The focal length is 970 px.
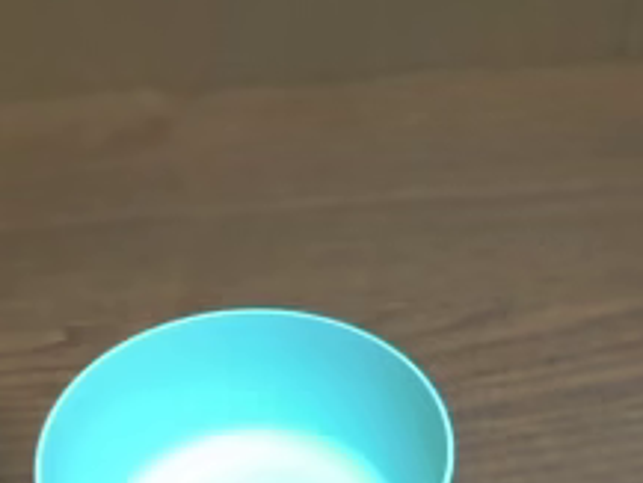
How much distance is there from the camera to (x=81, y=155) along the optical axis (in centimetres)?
53.2

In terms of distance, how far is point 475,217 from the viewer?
1.530 feet

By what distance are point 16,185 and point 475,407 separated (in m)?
0.282

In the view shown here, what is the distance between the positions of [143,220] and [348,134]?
5.31 inches

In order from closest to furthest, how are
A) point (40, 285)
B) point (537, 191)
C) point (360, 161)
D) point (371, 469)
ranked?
point (371, 469), point (40, 285), point (537, 191), point (360, 161)

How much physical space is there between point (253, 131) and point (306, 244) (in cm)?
12.3

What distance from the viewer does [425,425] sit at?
0.957 feet

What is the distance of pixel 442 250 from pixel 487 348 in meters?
0.071

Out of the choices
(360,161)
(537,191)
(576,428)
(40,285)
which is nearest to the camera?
(576,428)

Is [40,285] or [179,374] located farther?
[40,285]

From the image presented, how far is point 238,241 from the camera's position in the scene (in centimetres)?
45.3

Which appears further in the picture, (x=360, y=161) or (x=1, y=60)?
(x=1, y=60)

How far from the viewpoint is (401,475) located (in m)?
0.305

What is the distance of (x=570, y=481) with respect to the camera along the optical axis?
326 millimetres

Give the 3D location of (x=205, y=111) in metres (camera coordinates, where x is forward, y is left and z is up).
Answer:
(0.577, 0.071, 0.079)

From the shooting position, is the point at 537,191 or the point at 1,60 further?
the point at 1,60

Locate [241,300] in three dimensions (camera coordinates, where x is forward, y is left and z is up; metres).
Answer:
(0.414, 0.035, -0.025)

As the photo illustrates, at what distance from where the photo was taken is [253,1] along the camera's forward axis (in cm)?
58.1

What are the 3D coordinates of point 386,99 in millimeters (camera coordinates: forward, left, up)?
(584, -37, 86)

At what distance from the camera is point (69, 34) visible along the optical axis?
1.906 feet

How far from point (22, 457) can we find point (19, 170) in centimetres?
22.7

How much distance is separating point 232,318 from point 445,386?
0.297ft

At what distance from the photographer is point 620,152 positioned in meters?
0.517
